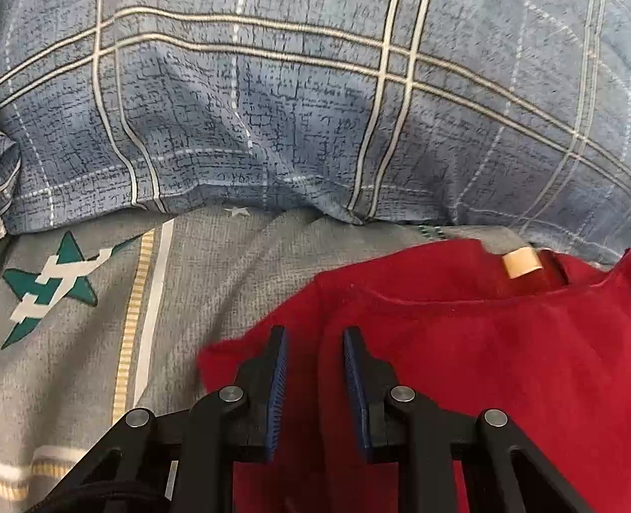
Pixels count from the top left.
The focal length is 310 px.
From where the picture was taken, point (454, 374) is about 121 millimeters away.
The estimated depth of point (408, 12) from the camera is 111 millimeters.
Point (371, 228) lies at roughly 200 millimeters from the camera.
The distance from the camera to point (495, 30) is 114 millimeters.
In camera coordinates, point (334, 229) has a depth of 193 millimeters.
The straight-line distance between point (334, 229) and point (454, 374) is 112 millimeters.
Point (408, 12) and point (371, 228) are 135 millimeters apart.
